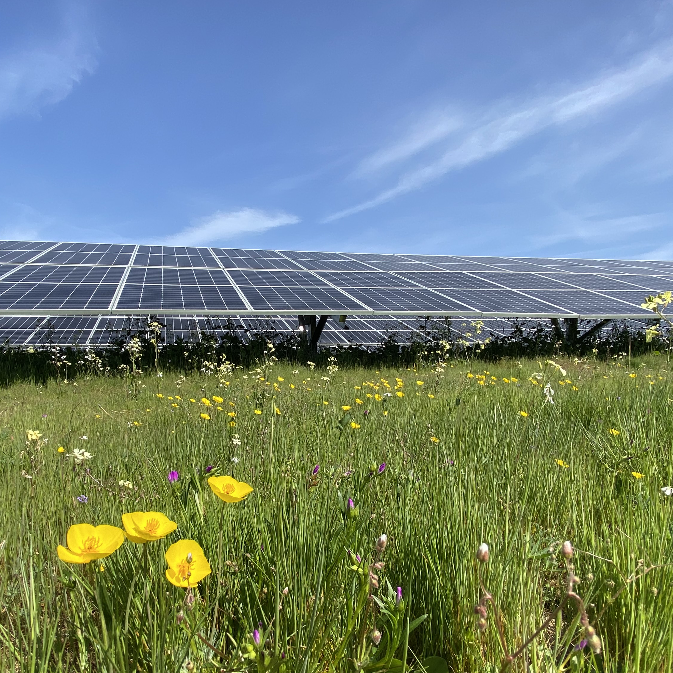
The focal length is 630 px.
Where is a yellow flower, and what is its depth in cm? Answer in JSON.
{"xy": [90, 543], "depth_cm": 35.0}
